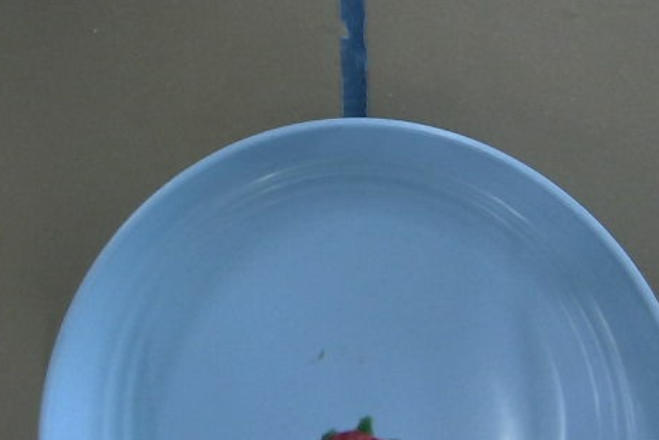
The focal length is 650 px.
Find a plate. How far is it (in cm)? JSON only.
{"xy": [335, 270], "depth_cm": 23.1}
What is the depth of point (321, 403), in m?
0.23
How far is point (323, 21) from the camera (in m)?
0.25
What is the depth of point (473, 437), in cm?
22.0
